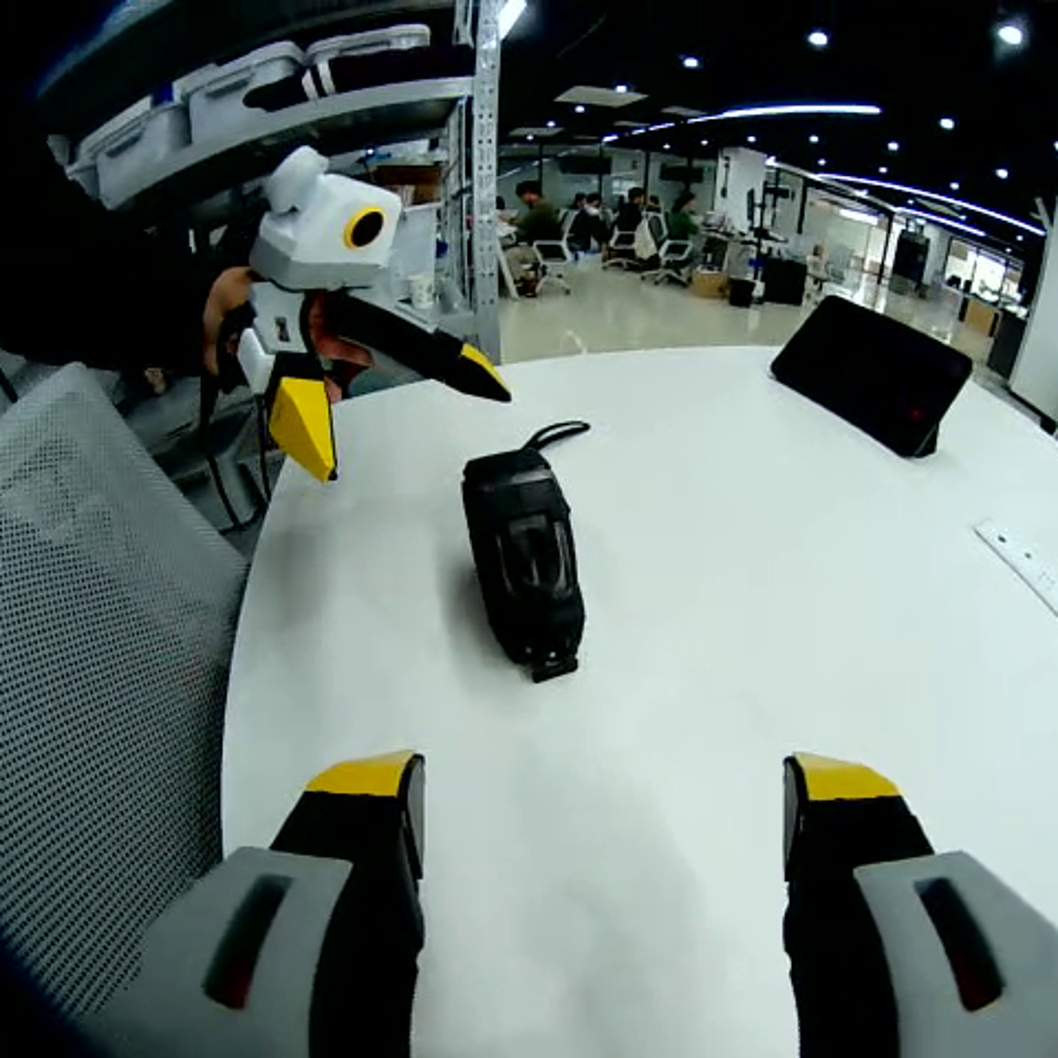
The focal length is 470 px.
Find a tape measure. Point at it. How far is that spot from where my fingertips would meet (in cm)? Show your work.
Where the fingertips would meet: pixel (603, 755), depth: about 12.5 cm
Tape measure: pixel (525, 560), depth: about 19.8 cm
Ahead = object depth - fingertip depth = 19.8 - 12.5 = 7.3 cm
Right of the fingertips: about -3.1 cm
Down from the fingertips: about -5.3 cm
Total distance = sqrt(ahead^2 + right^2 + down^2) = sqrt(7.3^2 + (-3.1)^2 + (-5.3)^2) = 9.5 cm
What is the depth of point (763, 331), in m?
3.307
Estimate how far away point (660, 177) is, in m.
4.622
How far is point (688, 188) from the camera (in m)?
4.674
